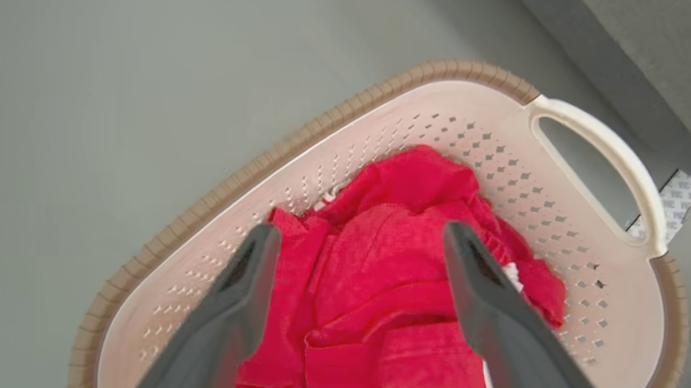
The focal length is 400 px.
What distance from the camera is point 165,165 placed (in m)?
0.359

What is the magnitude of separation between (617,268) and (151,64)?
1.362 feet

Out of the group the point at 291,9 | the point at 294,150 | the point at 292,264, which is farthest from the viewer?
the point at 291,9

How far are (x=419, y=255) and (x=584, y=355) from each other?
0.424 feet

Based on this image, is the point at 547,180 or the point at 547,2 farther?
the point at 547,2

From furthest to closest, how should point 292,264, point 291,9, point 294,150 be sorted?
point 291,9, point 292,264, point 294,150

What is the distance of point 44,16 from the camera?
14.84 inches

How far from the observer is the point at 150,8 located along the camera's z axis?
392 mm

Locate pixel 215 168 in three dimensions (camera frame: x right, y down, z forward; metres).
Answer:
(-0.116, -0.023, 0.363)

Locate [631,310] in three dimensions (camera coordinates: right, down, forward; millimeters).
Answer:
(180, 73, 245)

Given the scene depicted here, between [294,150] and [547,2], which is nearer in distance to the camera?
[294,150]

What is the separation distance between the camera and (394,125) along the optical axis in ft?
0.922

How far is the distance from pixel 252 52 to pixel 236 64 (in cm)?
2.1

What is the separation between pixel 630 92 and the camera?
324mm

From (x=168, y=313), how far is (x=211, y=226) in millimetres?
63

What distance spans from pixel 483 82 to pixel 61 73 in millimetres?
367

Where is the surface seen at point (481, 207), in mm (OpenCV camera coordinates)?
(102, 10, 301)

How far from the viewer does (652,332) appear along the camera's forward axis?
0.227 metres

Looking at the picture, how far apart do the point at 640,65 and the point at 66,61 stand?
488 millimetres

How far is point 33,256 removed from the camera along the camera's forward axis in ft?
1.074

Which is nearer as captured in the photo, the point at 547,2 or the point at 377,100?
the point at 377,100

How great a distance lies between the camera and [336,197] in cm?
32.2

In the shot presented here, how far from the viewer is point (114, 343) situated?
0.660 feet
